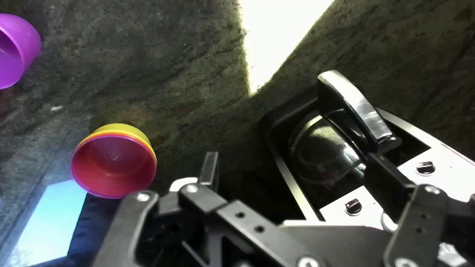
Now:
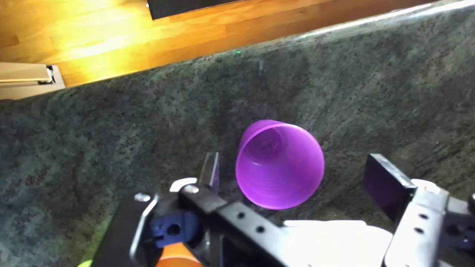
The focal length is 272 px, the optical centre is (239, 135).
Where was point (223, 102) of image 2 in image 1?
out of view
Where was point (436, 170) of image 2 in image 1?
[189, 68]
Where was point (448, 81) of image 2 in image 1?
out of view
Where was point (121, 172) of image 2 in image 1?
out of view
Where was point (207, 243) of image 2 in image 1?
on the gripper
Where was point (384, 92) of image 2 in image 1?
out of view
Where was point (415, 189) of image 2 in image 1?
on the gripper
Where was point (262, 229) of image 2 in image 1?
on the gripper
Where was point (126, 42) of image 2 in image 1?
out of view
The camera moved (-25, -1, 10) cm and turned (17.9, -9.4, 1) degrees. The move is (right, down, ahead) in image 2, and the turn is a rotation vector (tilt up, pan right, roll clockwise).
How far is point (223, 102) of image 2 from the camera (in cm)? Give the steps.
Match in image 1: out of view, so can't triangulate
Depth by eye: about 30.0 cm
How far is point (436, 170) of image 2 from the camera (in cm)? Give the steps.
Match in image 1: (189, 68)
Lens distortion: small
Without the rotation = (189, 68) rotated by (-17.9, 9.4, -1) degrees = (235, 155)
Disparity in x = 235 - 436 = -201 px
Pixels from centre = 235 - 239 = -4 px
Depth = (focal length * move right - pixels from centre * move ahead) / disparity = (272 * (-25) - (-4) * 10) / (-201) = (-6800 - (-40)) / (-201) = -6760 / (-201) = 33.6 cm
